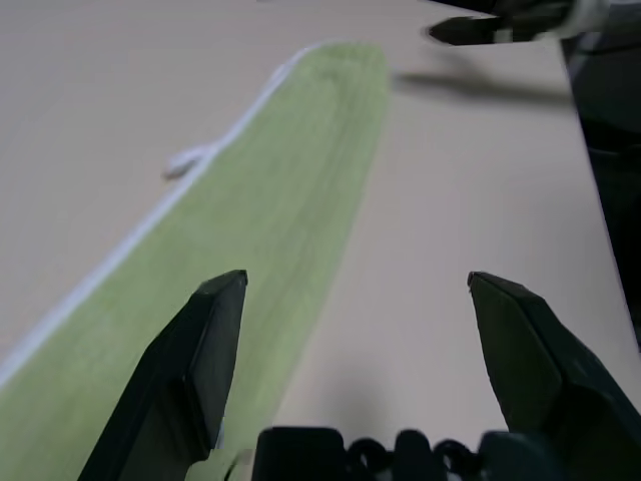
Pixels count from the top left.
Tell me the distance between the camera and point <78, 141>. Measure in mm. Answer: 288 millimeters
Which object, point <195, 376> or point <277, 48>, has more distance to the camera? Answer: point <277, 48>
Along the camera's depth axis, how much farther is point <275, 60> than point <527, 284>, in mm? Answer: 171 millimeters
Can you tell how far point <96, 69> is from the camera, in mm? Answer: 362 millimeters
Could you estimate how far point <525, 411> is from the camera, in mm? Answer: 85 millimeters
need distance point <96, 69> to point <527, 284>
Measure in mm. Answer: 403 millimeters
